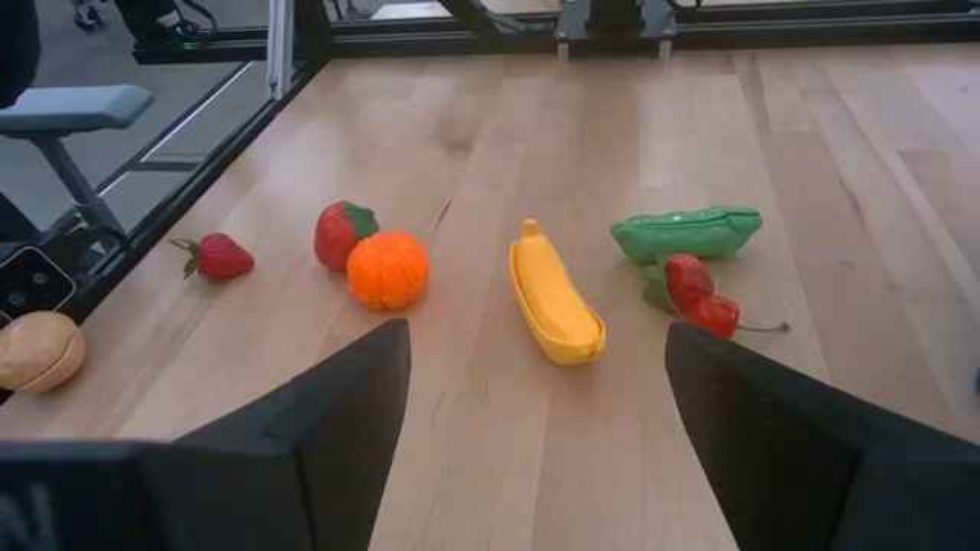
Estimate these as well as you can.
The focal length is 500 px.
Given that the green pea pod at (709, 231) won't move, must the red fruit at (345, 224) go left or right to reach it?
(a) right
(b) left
a
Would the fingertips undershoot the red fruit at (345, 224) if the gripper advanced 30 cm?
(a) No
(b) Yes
a
